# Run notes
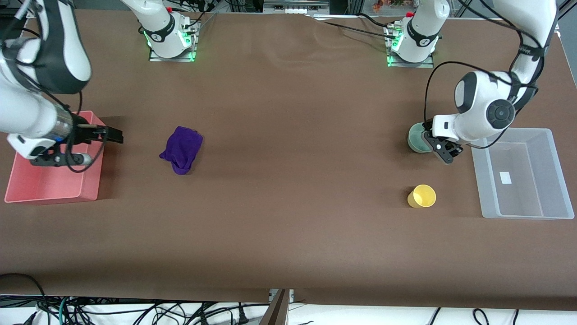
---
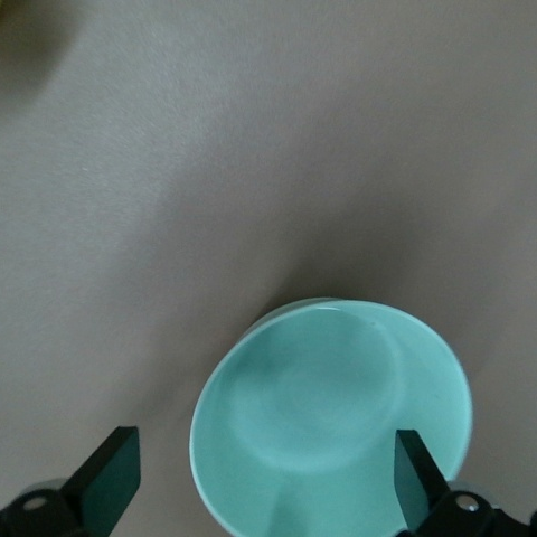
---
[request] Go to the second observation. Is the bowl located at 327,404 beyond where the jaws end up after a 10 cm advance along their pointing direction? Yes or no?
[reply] no
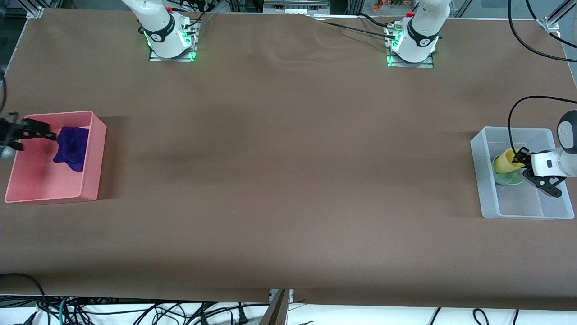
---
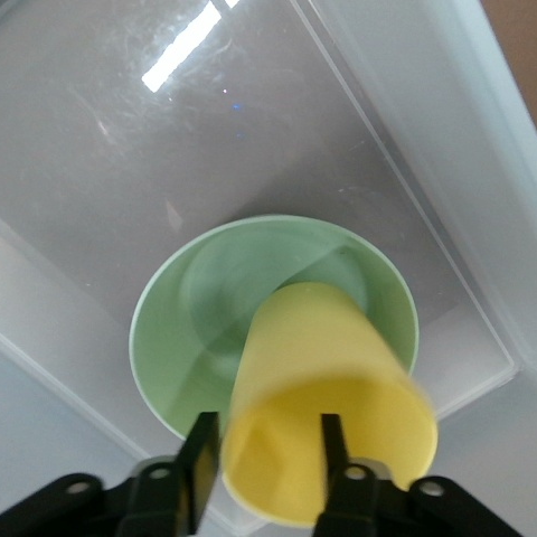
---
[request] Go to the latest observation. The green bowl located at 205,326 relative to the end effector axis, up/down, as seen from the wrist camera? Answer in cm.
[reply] up: 3.0 cm
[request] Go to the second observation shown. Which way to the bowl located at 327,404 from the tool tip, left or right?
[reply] right
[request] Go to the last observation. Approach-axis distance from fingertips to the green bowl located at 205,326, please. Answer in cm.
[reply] roughly 6.2 cm
